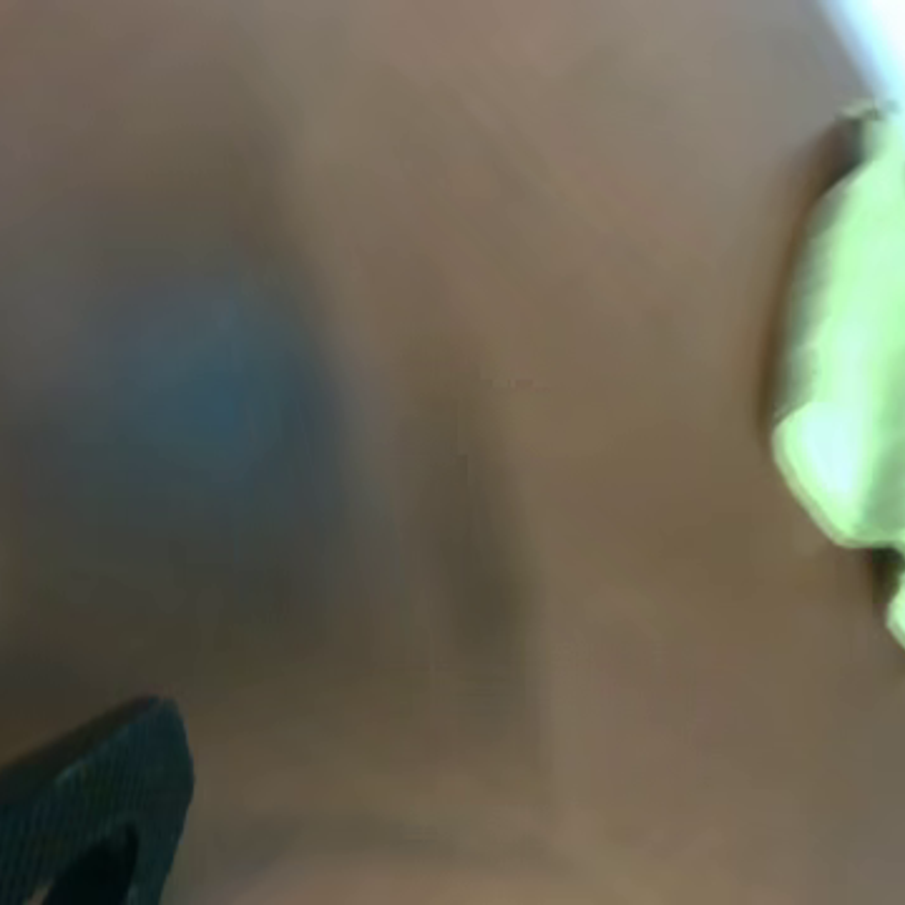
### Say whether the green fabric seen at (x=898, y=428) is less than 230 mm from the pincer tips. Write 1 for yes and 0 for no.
0

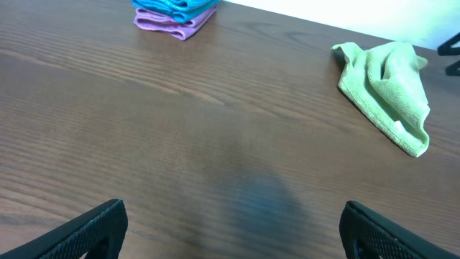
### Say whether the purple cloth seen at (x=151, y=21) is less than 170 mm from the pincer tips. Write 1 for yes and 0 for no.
0

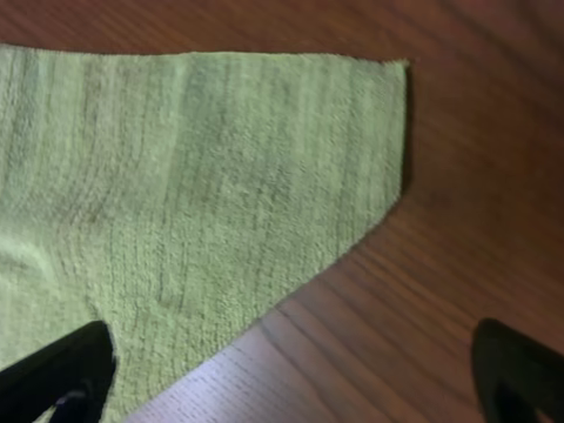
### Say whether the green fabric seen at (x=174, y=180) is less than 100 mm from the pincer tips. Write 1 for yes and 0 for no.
0

